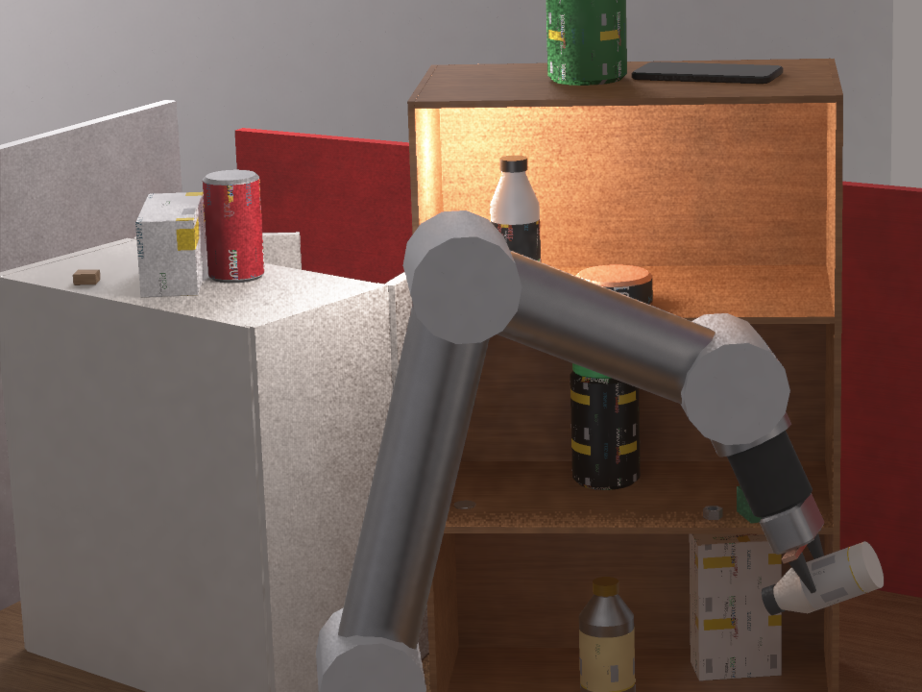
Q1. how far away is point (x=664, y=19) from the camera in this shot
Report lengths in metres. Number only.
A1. 7.08

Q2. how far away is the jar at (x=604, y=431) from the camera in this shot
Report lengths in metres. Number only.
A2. 2.90

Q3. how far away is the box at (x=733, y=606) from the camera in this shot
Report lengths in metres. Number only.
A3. 2.96

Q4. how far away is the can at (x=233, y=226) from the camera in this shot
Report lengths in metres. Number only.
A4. 2.93

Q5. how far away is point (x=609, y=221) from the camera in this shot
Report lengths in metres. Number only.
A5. 2.94

